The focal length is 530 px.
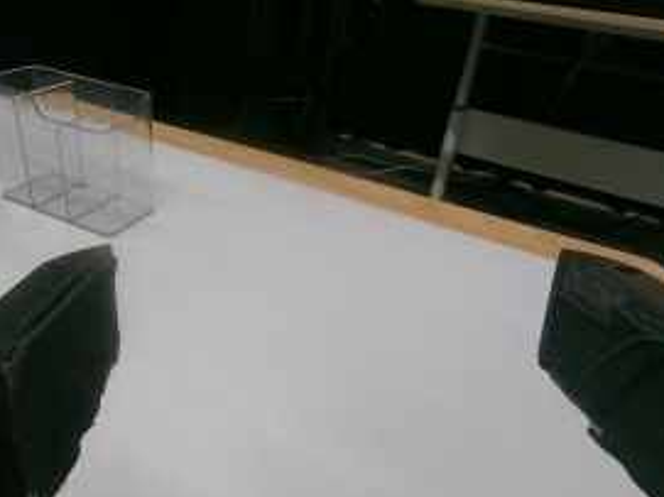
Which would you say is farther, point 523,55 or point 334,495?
point 523,55

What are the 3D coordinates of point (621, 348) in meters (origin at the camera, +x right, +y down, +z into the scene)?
(0.041, 0.014, 0.080)

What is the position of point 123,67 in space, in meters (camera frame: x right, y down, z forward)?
(-0.633, -0.551, 1.559)

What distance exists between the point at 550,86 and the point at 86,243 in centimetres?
180.5

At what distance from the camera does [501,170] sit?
86.71 inches

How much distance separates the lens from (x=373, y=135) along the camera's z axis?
2229mm

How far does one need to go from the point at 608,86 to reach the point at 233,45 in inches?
47.21

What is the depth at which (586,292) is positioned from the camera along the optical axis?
8.7 centimetres

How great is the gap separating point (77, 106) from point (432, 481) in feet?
1.241

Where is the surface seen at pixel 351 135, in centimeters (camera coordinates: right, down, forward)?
(7.5, -46.9, 224.2)

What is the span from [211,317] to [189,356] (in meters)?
0.038

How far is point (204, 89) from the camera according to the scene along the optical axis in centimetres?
152.9

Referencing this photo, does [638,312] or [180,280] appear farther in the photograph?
[180,280]

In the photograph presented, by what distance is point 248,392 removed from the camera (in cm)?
29.0

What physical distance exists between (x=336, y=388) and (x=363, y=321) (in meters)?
0.065

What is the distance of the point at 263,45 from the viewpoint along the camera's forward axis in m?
1.509

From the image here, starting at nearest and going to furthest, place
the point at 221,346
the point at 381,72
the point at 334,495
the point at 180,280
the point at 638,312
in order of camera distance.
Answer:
the point at 638,312
the point at 334,495
the point at 221,346
the point at 180,280
the point at 381,72

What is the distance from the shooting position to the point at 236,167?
540 millimetres

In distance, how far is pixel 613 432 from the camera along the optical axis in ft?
0.269

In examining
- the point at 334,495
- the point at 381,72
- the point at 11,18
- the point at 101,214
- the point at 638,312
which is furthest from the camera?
the point at 381,72

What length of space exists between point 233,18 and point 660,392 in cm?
154.2

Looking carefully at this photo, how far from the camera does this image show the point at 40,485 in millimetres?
67

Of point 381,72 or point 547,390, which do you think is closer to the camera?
point 547,390
